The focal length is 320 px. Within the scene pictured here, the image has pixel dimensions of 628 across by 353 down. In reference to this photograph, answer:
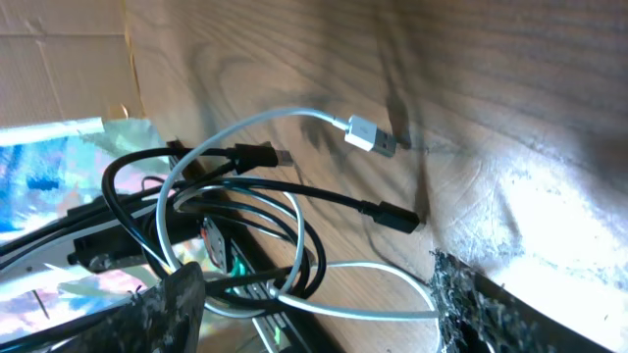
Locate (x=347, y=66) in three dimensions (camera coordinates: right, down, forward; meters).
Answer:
(0.020, -0.061, 0.177)

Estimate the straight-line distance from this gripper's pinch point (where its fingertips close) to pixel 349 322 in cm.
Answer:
16.7

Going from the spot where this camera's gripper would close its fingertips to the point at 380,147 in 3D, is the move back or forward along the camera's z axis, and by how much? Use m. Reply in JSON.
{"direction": "forward", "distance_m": 0.054}

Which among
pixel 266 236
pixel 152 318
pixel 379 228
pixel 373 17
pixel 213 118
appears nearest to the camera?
pixel 152 318

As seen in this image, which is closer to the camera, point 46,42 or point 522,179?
point 522,179

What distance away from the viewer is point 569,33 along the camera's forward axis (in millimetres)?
95

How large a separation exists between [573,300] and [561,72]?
0.079 m

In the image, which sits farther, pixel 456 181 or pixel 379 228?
pixel 379 228

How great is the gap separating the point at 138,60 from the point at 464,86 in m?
0.799

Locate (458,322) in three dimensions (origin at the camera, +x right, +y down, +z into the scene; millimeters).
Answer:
(36, 36, 76)

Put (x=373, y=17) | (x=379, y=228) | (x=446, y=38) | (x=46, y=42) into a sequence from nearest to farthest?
(x=446, y=38), (x=373, y=17), (x=379, y=228), (x=46, y=42)

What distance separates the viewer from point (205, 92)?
0.393m

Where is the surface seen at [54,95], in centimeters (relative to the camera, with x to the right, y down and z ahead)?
(-60.6, -18.8, 74.4)

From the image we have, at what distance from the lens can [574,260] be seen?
109mm

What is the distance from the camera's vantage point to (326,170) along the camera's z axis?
8.59 inches

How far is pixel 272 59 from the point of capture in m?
0.243

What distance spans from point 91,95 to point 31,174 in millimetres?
253

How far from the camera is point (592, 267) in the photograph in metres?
0.105

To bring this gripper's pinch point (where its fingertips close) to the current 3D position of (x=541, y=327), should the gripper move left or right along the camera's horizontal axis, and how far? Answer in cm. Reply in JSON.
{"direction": "right", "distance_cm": 4.3}

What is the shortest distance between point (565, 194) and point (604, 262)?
0.94 inches

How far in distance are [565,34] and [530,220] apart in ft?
0.208

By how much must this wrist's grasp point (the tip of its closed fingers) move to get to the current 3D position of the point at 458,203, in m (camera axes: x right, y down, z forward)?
(0.066, -0.022, 0.046)

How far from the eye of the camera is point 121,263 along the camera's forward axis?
0.361 meters

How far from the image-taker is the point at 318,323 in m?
0.284

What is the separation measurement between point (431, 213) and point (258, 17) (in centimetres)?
19.4

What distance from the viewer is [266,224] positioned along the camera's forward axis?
1.085 feet

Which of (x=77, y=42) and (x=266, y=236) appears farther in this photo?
(x=77, y=42)
